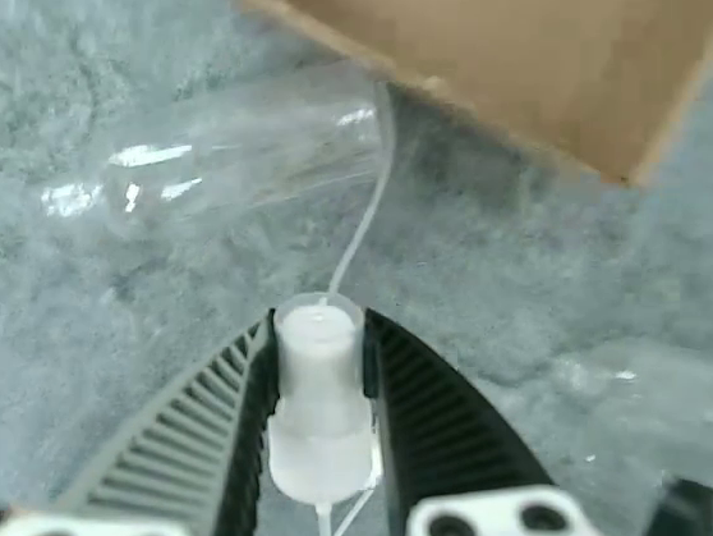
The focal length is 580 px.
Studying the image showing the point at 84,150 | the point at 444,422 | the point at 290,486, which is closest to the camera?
the point at 444,422

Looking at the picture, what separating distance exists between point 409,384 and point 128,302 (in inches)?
6.09

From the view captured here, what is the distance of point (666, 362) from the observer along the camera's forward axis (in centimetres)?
26.5

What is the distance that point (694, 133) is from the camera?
9.35 inches

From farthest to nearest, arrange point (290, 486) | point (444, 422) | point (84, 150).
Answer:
point (84, 150) → point (290, 486) → point (444, 422)

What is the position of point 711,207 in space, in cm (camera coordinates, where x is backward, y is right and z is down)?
(-24.7, 15.1, -2.6)

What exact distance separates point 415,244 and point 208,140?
0.091 metres

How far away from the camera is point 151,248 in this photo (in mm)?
225

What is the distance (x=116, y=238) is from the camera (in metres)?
0.222

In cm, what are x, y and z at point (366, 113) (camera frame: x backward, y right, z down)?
(-22.0, 0.4, -5.9)

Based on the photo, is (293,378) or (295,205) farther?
(295,205)

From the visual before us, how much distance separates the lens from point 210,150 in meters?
0.219

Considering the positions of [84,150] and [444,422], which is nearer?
[444,422]

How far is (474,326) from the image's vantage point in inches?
9.81

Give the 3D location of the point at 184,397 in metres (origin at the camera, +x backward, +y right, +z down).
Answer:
(-0.105, -0.031, 0.024)

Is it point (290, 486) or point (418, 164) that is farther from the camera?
point (418, 164)

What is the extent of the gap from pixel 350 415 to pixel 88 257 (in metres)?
0.140

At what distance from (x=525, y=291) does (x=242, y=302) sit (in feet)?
0.394

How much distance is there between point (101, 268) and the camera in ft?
0.736

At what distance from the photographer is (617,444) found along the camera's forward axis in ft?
0.894

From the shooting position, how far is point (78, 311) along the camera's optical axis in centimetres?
22.7

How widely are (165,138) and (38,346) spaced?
97mm

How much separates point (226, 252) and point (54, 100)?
0.083 m
